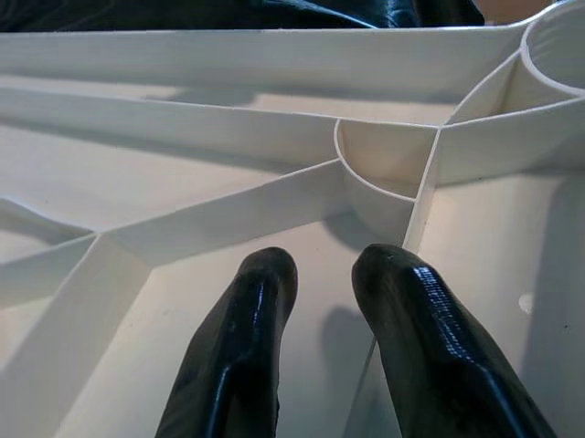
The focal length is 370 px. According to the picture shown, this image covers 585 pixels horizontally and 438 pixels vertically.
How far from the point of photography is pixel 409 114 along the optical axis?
0.180 meters

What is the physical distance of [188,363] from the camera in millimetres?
66

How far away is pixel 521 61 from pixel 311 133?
80 millimetres

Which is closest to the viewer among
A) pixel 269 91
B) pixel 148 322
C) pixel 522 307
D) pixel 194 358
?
pixel 194 358

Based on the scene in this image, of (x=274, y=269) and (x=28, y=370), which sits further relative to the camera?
(x=28, y=370)

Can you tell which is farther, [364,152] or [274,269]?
[364,152]

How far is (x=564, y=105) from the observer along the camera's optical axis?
11.7cm

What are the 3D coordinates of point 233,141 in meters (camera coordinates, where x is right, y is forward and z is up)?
(-0.030, 0.185, 0.037)

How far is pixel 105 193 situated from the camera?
0.205 m

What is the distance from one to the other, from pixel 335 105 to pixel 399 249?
0.129 metres

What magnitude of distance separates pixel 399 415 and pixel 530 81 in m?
0.121

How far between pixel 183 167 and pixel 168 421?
0.157m

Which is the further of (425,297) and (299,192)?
(299,192)

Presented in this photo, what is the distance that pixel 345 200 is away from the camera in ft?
0.485

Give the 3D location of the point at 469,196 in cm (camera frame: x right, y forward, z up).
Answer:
(6.7, 14.2, 0.8)

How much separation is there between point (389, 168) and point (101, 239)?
0.119 metres

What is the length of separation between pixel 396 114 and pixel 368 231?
70mm

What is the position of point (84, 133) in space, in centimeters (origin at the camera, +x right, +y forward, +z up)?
(-13.5, 23.9, 5.4)

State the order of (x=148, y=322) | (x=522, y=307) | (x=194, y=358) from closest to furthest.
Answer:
(x=194, y=358) → (x=522, y=307) → (x=148, y=322)

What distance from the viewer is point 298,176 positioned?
6.03 inches

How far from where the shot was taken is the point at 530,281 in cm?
11.7

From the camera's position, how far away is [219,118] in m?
0.175

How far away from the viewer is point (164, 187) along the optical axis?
0.195 meters
